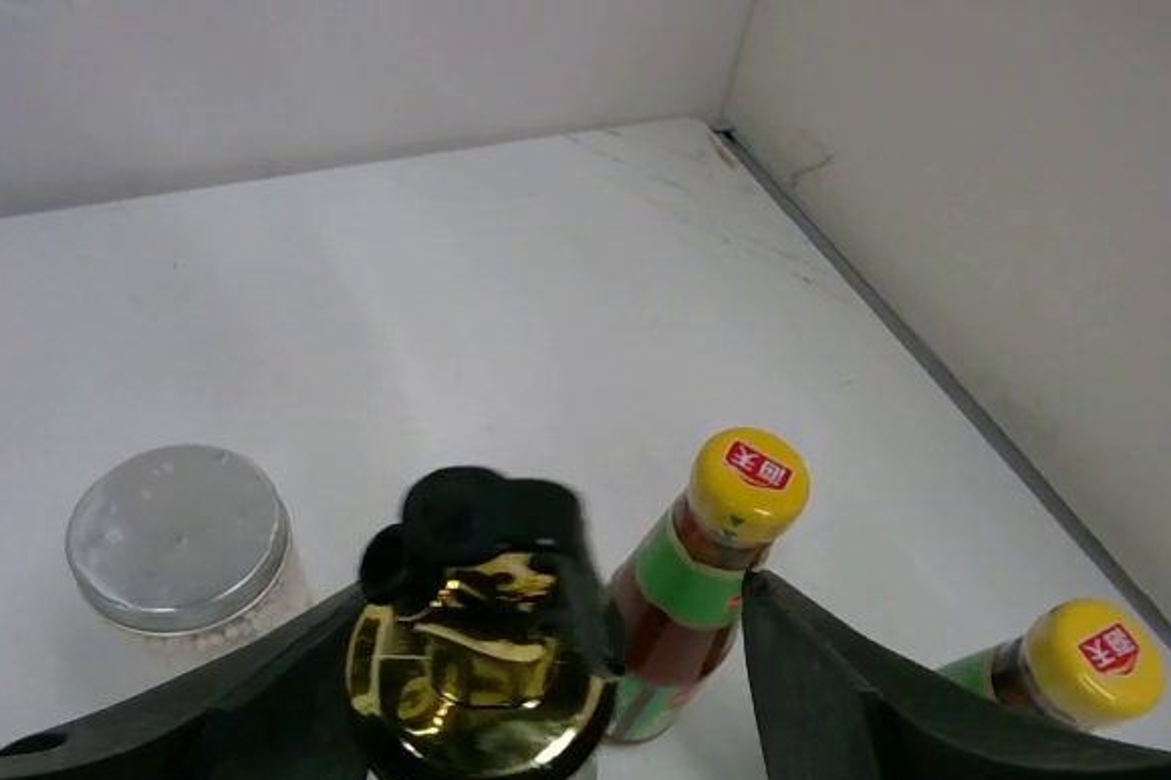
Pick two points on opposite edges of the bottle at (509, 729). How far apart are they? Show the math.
Actual span ≈ 3.3 cm
Edge pixels: (352, 705), (597, 743)
Apparent span = √((597 - 352)² + (743 - 705)²) = 248 px
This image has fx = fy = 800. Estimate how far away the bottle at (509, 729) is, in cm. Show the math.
Distance from the camera = focal length × actual span / apparent span = 800 × 3.3 / 248 = 10.6 cm
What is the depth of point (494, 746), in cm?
10.2
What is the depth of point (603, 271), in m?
0.543
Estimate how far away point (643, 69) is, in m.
0.630
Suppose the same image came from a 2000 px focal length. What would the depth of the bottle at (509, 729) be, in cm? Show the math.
Distance from the camera = focal length × actual span / apparent span = 2000 × 3.3 / 248 = 26.6 cm
